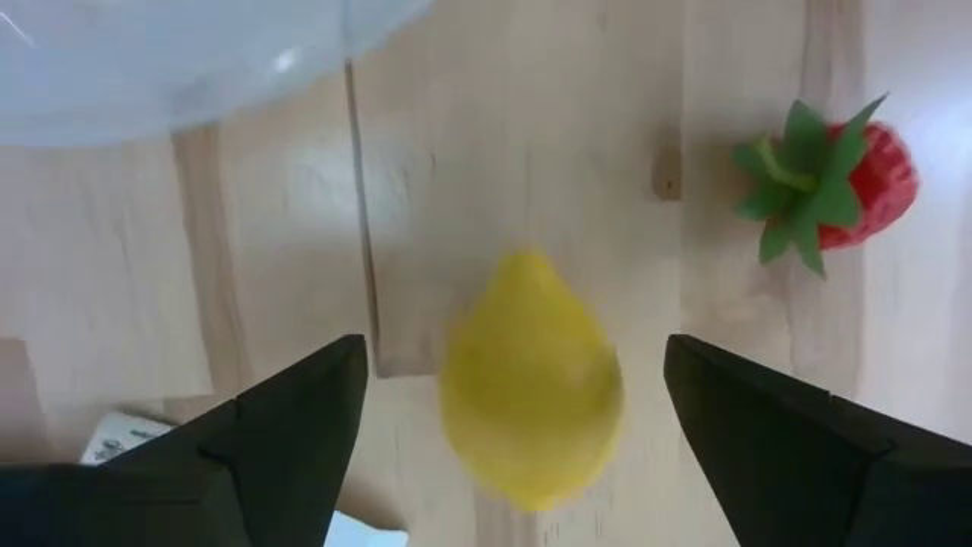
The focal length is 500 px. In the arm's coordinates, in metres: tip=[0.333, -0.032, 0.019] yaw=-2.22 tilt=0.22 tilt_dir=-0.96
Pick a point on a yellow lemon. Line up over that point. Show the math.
Yellow lemon: at (533, 385)
Where the gripper would land: (532, 355)
Offset right in the picture ≈ -0.001 m
Offset up in the picture ≈ -0.004 m
Picture right, in the arm's axes = (cos(yaw), sin(yaw)) = (cos(-2.22), sin(-2.22)) = (-0.605, -0.797)
Picture up, in the arm's axes = (-sin(yaw), cos(yaw)) = (0.797, -0.605)
Move = offset right × picture right + offset up × picture up = -0.001 × (-0.605, -0.797) + (-0.004) × (0.797, -0.605) = (-0.003, 0.003) m
Goal = tip + move = (0.333, -0.032) + (-0.003, 0.003) = (0.330, -0.029) m
Length of the move = √((-0.003)² + 0.003²) = 0.004 m
Lined up already (within 0.02 m)? 0.004 < 0.02, so yes
